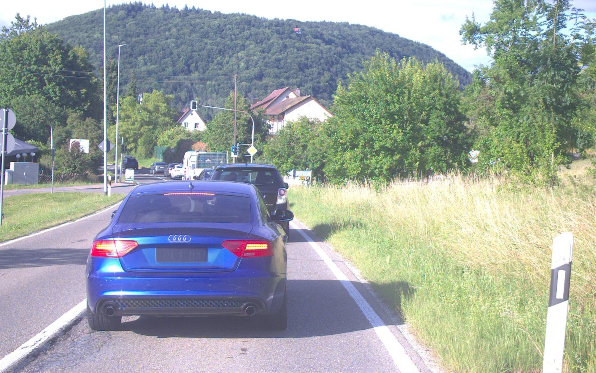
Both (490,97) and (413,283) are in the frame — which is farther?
(490,97)

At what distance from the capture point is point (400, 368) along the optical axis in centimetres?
813

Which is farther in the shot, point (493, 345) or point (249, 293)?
point (249, 293)

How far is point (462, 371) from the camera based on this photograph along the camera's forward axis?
774cm

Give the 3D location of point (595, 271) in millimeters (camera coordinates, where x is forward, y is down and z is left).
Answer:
(10889, 904, -3071)

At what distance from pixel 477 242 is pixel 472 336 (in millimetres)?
7509

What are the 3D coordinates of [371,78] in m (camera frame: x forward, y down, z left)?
(49.33, -4.78, -3.52)

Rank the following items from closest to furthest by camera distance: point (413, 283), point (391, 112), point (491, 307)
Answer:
point (491, 307), point (413, 283), point (391, 112)

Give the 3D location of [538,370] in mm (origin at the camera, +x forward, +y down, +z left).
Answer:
(7617, 1334, -1733)

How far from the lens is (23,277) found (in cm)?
1435

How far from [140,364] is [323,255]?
10302 mm

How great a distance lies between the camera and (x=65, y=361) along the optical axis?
8467mm

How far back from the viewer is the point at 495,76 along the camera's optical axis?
138 feet

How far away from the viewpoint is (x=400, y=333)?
9827 mm

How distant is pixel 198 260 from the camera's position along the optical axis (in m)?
8.97

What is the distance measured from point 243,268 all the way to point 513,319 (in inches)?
90.3

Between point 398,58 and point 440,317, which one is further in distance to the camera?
point 398,58

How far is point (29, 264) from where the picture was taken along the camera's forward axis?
16.3 metres

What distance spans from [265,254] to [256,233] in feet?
0.61

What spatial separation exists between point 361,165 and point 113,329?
3772 centimetres

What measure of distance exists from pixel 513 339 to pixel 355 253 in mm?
10233

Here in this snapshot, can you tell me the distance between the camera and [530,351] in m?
7.76

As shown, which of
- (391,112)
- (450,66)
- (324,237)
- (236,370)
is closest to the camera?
(236,370)
